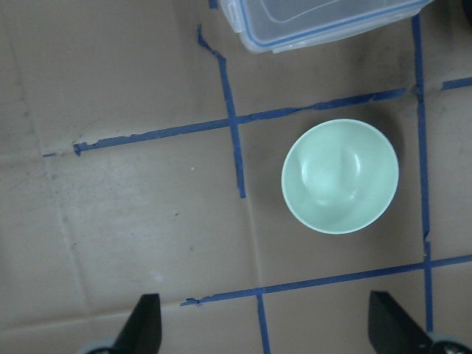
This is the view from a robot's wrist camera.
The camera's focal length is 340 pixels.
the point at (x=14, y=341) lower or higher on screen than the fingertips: Lower
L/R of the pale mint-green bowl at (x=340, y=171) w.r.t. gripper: Right
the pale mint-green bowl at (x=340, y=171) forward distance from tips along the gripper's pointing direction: 11.4 inches
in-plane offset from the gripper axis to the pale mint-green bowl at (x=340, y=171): Right 4.8 inches / up 1.5 inches
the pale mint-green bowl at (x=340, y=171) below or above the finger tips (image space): Above
